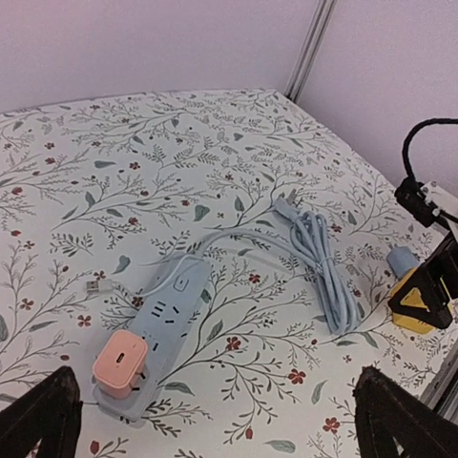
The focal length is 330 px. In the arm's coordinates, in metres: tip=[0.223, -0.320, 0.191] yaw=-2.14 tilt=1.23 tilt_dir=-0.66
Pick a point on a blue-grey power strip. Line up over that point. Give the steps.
Blue-grey power strip: pixel (164, 307)
Spot straight below the gripper: (157, 445)
Error right in the picture ≈ -0.007 m, after correcting for the viewing angle (in raw pixels, the point is right of the landing spot)
Error up in the picture ≈ 0.121 m
Picture right, in the arm's axes = (cos(yaw), sin(yaw)) = (cos(-2.14), sin(-2.14)) = (-0.539, -0.842)
Picture up, in the arm's axes = (-sin(yaw), cos(yaw)) = (0.842, -0.539)
Move = error right × picture right + error up × picture up = -0.007 × (-0.539, -0.842) + 0.121 × (0.842, -0.539) = (0.106, -0.059) m
Target = tip + move = (0.223, -0.320) + (0.106, -0.059) = (0.329, -0.379) m
Length of the move = √(0.106² + (-0.059)²) = 0.121 m
Lined up to begin with (within 0.02 m)? 0.121 ≥ 0.02, so no
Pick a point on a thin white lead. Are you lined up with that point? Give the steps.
Thin white lead: pixel (95, 283)
Spot straight below the gripper: (157, 445)
Error right in the picture ≈ -0.079 m
Error up in the picture ≈ 0.147 m
Picture right, in the arm's axes = (cos(yaw), sin(yaw)) = (cos(-2.14), sin(-2.14)) = (-0.539, -0.842)
Picture up, in the arm's axes = (-sin(yaw), cos(yaw)) = (0.842, -0.539)
Move = error right × picture right + error up × picture up = -0.079 × (-0.539, -0.842) + 0.147 × (0.842, -0.539) = (0.166, -0.013) m
Target = tip + move = (0.223, -0.320) + (0.166, -0.013) = (0.389, -0.333) m
Length of the move = √(0.166² + (-0.013)²) = 0.167 m
Lined up (within 0.02 m)? 0.167 ≥ 0.02, so no
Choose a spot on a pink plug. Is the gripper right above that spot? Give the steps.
Pink plug: pixel (119, 362)
Spot straight below the gripper: (157, 445)
Error right in the picture ≈ -0.038 m
Error up in the picture ≈ 0.048 m
Picture right, in the arm's axes = (cos(yaw), sin(yaw)) = (cos(-2.14), sin(-2.14)) = (-0.539, -0.842)
Picture up, in the arm's axes = (-sin(yaw), cos(yaw)) = (0.842, -0.539)
Move = error right × picture right + error up × picture up = -0.038 × (-0.539, -0.842) + 0.048 × (0.842, -0.539) = (0.061, 0.006) m
Target = tip + move = (0.223, -0.320) + (0.061, 0.006) = (0.284, -0.314) m
Length of the move = √(0.061² + 0.006²) = 0.061 m
Lined up (within 0.02 m)? 0.061 ≥ 0.02, so no
